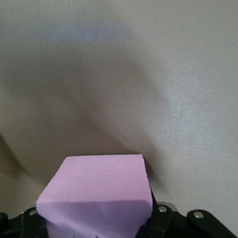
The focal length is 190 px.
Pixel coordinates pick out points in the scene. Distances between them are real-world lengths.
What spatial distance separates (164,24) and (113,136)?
0.091 m

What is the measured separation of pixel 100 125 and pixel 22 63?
0.076 meters

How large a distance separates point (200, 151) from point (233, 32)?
0.091m

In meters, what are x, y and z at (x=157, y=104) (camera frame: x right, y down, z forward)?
(0.029, -0.011, 0.148)

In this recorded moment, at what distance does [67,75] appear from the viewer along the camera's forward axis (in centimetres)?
14.7

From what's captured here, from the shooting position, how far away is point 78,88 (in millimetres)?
148

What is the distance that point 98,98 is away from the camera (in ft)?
0.488

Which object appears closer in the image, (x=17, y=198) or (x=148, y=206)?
(x=148, y=206)

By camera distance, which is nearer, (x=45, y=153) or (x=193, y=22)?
(x=193, y=22)

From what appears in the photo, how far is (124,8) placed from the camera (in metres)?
0.136

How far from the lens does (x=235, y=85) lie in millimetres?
143

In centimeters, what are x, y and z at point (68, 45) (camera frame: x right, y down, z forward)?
(-3.8, -5.5, 14.3)

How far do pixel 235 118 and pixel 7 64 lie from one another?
18.1 centimetres

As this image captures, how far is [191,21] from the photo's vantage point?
0.136 meters

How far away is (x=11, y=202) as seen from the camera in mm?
168

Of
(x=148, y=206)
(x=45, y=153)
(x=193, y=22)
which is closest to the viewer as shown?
(x=148, y=206)

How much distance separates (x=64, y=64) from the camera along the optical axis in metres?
0.145
